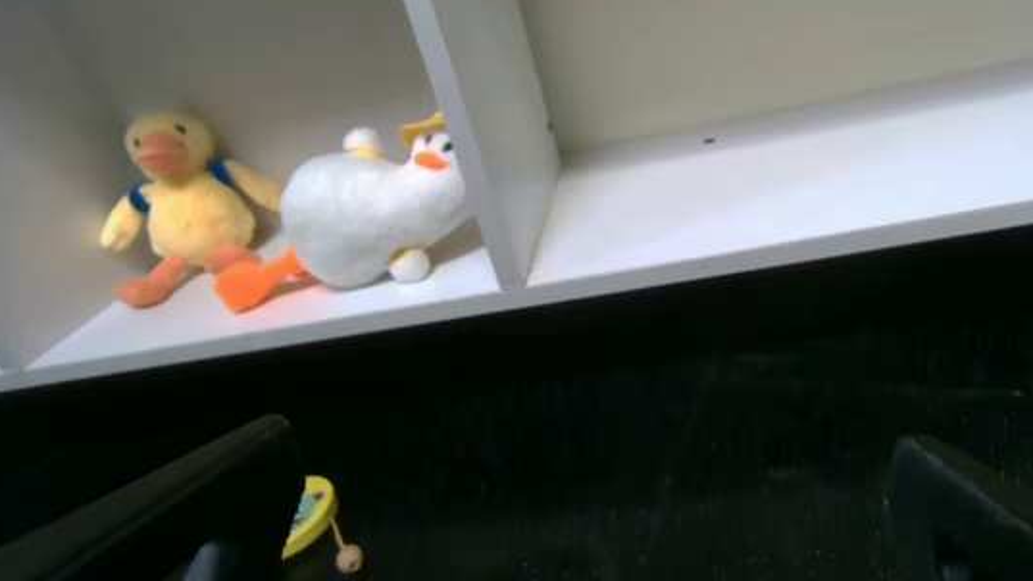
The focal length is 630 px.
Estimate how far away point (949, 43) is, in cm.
45.2
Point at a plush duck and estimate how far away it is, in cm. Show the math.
Location: (191, 208)
Endpoints: (171, 294), (211, 133)
Span in the image = sqrt((211 - 171)**2 + (294 - 133)**2) = 166 px
Real span ~ 11.4 cm
Depth = focal length * real span / span in the image = 630 * 11.4 / 166 = 43.3 cm
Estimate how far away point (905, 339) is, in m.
0.35
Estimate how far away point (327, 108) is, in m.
0.45
